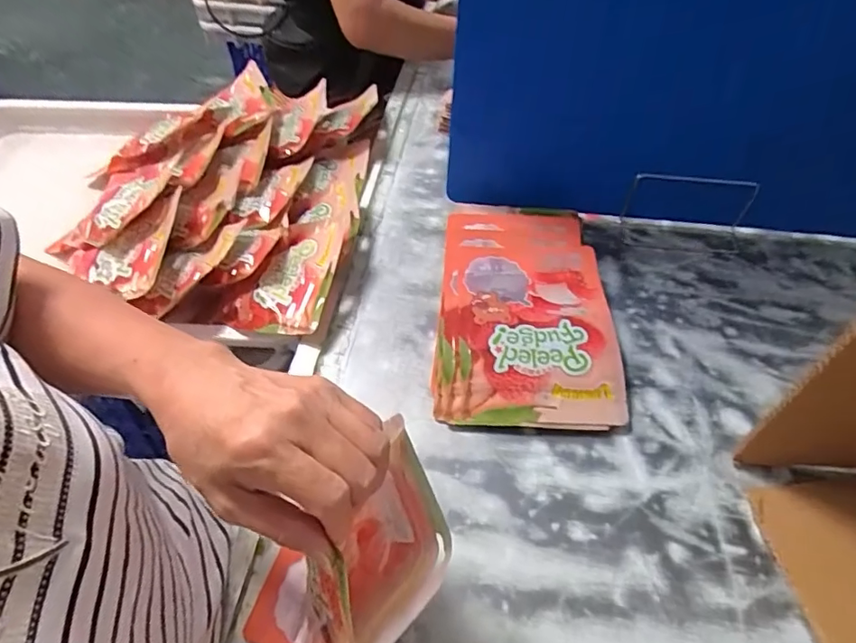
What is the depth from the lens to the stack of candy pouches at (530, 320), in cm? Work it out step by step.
Edge pixels: (530, 213), (530, 427)
Physical size parallel to the image plane ≈ 23.2 cm
Size in pixels = 427 − 213 = 214 px
Focal length ≈ 520 px
Distance = focal length × physical size ÷ size in pixels = 520 × 23.2 ÷ 214 = 56.4 cm
